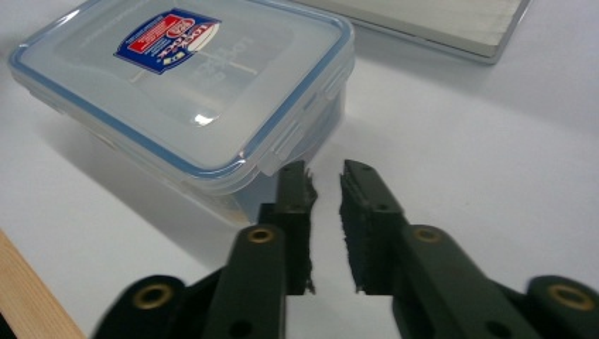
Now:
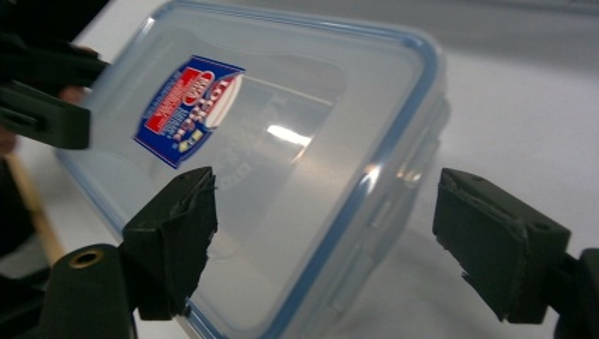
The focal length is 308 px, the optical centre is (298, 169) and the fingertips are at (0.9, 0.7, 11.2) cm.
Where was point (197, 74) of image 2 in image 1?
[179, 19]
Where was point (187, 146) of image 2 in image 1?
[170, 61]
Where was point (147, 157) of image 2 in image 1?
[128, 69]
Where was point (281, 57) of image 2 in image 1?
[250, 19]
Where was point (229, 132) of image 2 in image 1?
[208, 54]
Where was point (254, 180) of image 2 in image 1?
[228, 81]
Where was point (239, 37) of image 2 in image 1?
[216, 3]
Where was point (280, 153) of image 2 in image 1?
[246, 68]
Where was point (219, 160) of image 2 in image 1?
[199, 70]
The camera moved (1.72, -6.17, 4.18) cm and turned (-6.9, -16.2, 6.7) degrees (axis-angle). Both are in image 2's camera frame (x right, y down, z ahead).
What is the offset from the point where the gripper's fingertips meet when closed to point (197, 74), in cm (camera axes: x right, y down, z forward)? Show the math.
Same point in image 1: (179, 19)
Lens distortion: small
Corrected for the turn = (179, 19) rotated by (6.9, 16.2, -6.7) degrees = (249, -6)
Parallax in y = -6 − 74 = -80 px
Pixels from centre = -6 − 169 = -175 px
Depth = (focal length × move down − pixels from centre × move ahead) / parallax = (308 × (-6.17) − (-175) × 4.18) / (-80) = (-1900.36 − (-731.5)) / (-80) = -1168.86 / (-80) = 14.6 cm
Right of the camera = (x − centre x) × depth / focal length = (197 − 298) × 14.6 / 308 = -4.8 cm
Down from the camera = (y − centre y) × depth / focal length = (74 − 169) × 14.6 / 308 = -4.5 cm
Offset = (right, down, depth) − fingertips = (-4.8, -4.5, 14.6) − (0.9, 0.7, 11.2) = (-5.7, -5.2, 3.4) cm
Would the fingertips close on that exact spot? no
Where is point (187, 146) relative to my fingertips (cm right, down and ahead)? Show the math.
Same point in image 1: (170, 61)
Lens distortion: small
Corrected for the turn = (170, 61) rotated by (6.9, 16.2, -6.7) degrees = (247, 38)
Parallax in y = 38 − 146 = -108 px
Pixels from centre = 38 − 169 = -131 px
Depth = (focal length × move down − pixels from centre × move ahead) / parallax = (308 × (-6.17) − (-131) × 4.18) / (-108) = (-1900.36 − (-547.58)) / (-108) = -1352.78 / (-108) = 12.5 cm
Right of the camera = (x − centre x) × depth / focal length = (187 − 298) × 12.5 / 308 = -4.5 cm
Down from the camera = (y − centre y) × depth / focal length = (146 − 169) × 12.5 / 308 = -0.9 cm
Offset = (right, down, depth) − fingertips = (-4.5, -0.9, 12.5) − (0.9, 0.7, 11.2) = (-5.4, -1.6, 1.3) cm
Would the fingertips close on that exact spot? no
